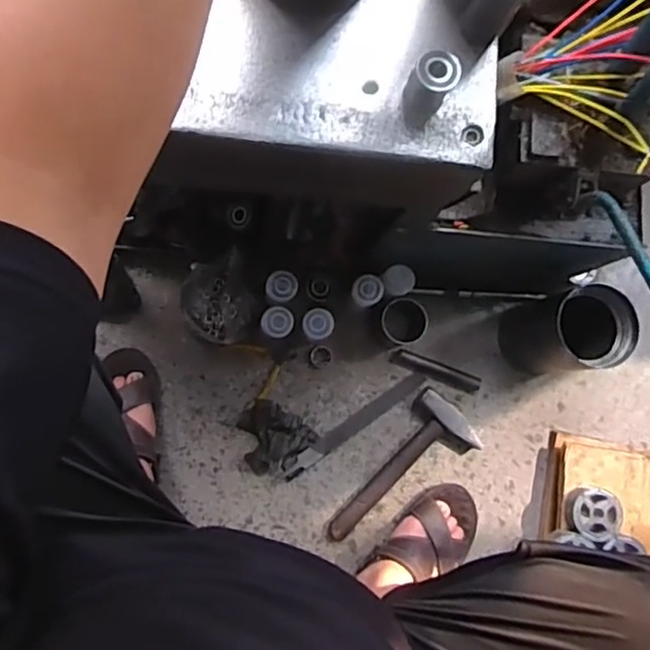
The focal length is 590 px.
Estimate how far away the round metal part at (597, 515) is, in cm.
89.7
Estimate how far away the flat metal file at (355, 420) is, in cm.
93.6
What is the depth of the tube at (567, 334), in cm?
89.3
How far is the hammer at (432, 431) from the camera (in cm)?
90.7
